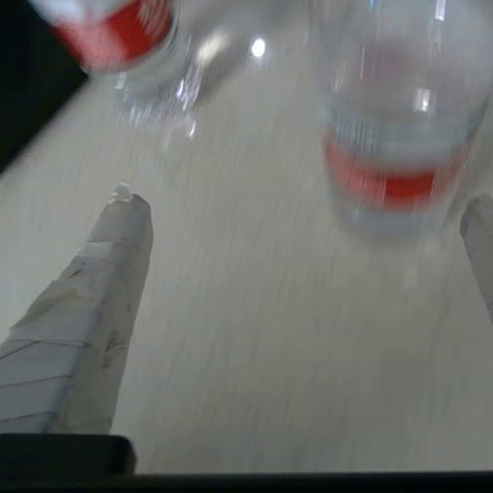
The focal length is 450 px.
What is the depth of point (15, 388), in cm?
6.9
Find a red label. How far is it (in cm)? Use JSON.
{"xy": [398, 189], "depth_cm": 17.8}
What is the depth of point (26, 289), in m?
0.282
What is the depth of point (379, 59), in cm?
13.4
